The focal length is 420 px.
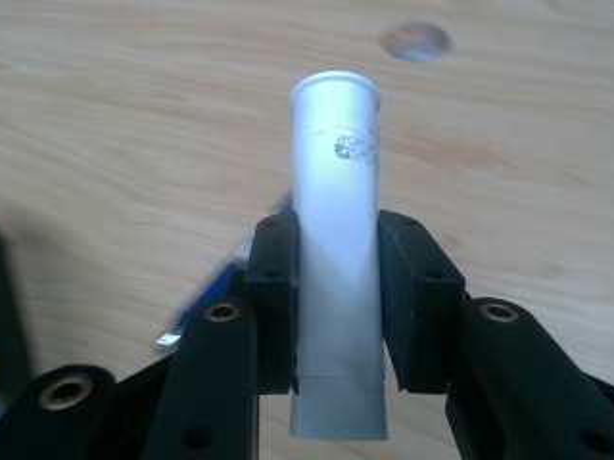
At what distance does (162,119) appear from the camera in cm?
28.9

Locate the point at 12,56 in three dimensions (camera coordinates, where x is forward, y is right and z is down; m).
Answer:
(0.355, -0.258, -0.152)

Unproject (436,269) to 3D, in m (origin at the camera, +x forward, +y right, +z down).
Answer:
(0.077, 0.024, 0.007)

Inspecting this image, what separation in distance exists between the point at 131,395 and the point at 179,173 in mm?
213

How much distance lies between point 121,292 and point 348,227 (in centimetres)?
16.3

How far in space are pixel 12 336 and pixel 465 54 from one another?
314 millimetres

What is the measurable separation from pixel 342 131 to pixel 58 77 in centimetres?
32.3

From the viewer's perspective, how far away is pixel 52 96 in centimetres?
31.7

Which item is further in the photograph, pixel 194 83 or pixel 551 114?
pixel 194 83

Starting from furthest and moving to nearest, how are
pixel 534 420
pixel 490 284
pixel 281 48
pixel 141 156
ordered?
pixel 281 48 → pixel 141 156 → pixel 490 284 → pixel 534 420

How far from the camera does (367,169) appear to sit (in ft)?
0.341

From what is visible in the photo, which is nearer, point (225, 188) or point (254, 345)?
point (254, 345)

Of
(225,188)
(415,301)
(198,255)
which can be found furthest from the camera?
(225,188)

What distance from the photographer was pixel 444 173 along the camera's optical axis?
24.0cm

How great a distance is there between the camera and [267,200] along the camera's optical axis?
24.1 centimetres

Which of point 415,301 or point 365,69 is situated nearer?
point 415,301

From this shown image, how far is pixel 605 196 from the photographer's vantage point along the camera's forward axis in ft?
0.730

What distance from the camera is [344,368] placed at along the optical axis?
0.087 m

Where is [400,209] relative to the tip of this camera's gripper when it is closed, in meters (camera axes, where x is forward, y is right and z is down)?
(0.116, 0.045, -0.017)

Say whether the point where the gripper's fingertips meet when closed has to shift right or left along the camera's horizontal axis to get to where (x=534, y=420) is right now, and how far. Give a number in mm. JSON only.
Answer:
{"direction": "right", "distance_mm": 22}

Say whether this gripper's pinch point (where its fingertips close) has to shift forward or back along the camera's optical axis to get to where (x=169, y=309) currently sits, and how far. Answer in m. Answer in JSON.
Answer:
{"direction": "forward", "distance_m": 0.095}

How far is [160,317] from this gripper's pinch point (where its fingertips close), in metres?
0.127

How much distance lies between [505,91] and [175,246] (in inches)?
9.03

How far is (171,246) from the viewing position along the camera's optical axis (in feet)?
0.751

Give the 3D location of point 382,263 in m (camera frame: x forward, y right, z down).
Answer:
(0.095, 0.017, 0.008)

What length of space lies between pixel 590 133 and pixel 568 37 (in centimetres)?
9.6

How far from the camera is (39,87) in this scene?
12.83 inches
